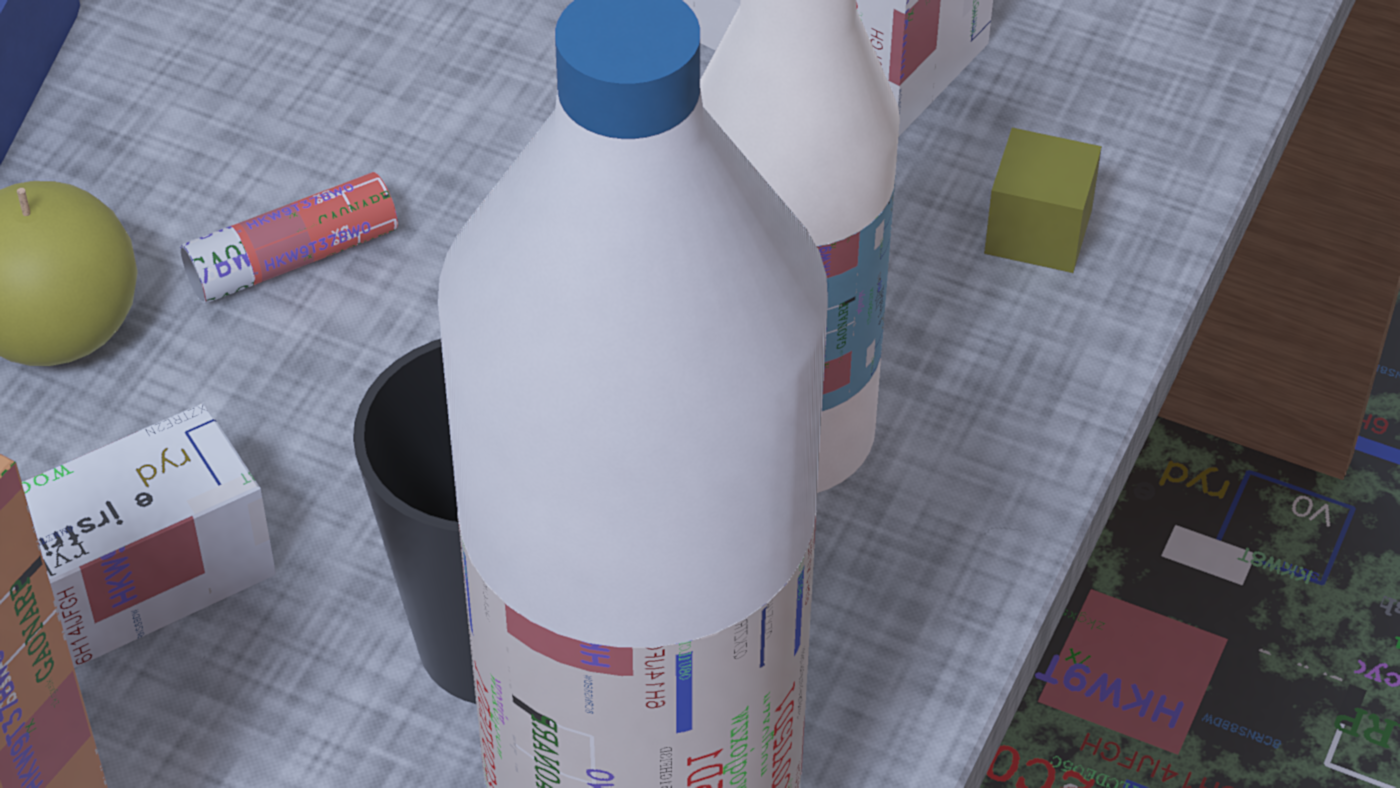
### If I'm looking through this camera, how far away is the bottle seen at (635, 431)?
Roughly 0.629m.

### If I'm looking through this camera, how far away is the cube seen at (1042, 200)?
Roughly 0.956m.

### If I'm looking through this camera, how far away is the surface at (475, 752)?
Roughly 0.854m.

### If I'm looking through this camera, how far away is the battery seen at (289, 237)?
Roughly 0.961m.

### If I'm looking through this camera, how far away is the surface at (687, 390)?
Roughly 0.628m.

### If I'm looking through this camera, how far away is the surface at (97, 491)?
Roughly 0.859m.

